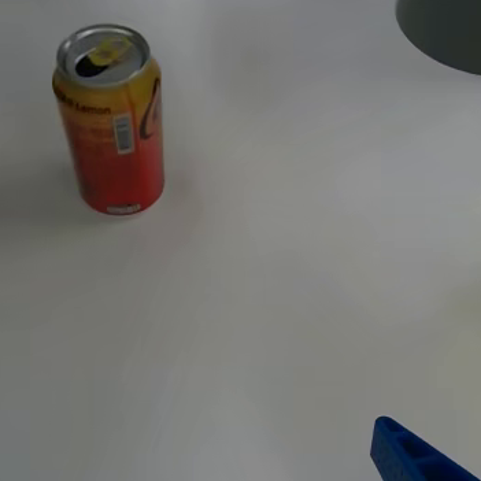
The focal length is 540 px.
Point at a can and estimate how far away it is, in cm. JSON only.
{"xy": [108, 93], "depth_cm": 30.2}
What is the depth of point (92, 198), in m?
0.387
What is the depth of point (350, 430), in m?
0.330
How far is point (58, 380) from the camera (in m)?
0.340
